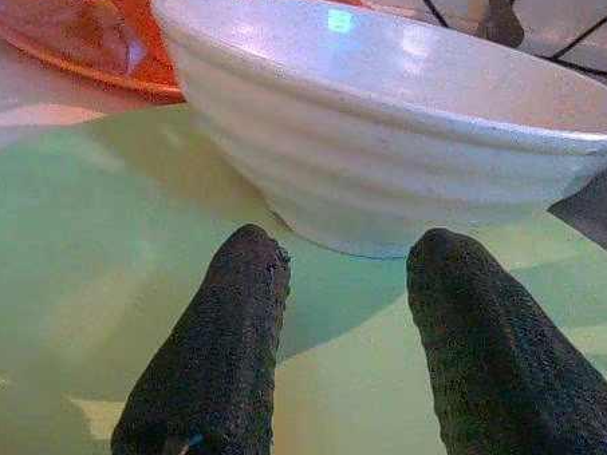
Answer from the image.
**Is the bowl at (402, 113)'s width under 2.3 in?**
Nope

